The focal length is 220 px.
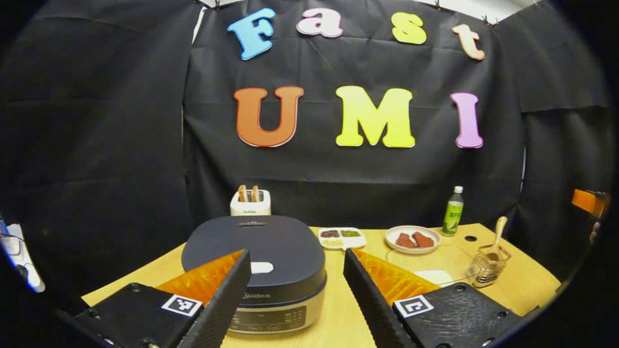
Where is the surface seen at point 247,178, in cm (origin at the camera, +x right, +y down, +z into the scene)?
(-28.6, 2.5, 94.6)

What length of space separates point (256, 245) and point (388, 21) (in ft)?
4.020

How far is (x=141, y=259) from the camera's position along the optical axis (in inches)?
26.60

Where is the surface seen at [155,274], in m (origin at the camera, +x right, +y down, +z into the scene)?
(-0.403, 0.312, 0.390)

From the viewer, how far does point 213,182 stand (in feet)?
3.189

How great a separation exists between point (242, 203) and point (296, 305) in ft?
1.473

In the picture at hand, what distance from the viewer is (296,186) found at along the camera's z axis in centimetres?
93.7

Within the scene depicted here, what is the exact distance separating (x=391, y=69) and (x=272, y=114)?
2.020ft

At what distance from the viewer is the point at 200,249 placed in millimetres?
265

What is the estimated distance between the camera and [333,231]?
0.763 meters

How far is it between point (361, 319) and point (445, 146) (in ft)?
2.806

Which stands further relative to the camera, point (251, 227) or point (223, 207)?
point (223, 207)

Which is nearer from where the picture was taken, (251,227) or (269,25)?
(251,227)

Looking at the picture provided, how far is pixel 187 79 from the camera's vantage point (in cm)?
85.2

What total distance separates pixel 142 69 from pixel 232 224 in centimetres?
87.7

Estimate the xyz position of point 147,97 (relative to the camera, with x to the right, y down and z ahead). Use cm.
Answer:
(-71.0, -36.5, 66.7)

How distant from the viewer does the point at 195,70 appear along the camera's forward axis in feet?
2.784

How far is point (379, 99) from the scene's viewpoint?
866mm

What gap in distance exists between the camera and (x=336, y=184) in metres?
0.919

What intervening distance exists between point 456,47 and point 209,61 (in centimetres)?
132.4

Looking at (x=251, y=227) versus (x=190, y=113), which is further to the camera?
(x=190, y=113)
